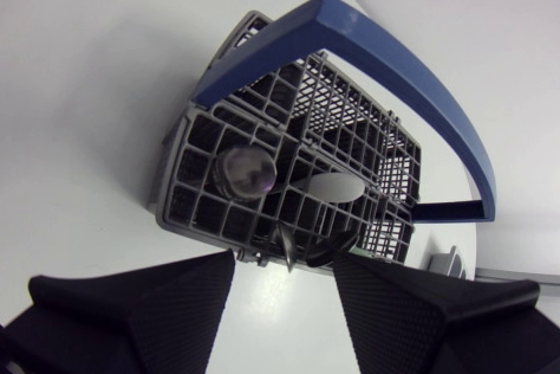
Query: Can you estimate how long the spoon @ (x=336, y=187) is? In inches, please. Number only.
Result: 1.7
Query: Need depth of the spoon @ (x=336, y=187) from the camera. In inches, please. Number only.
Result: 6.0
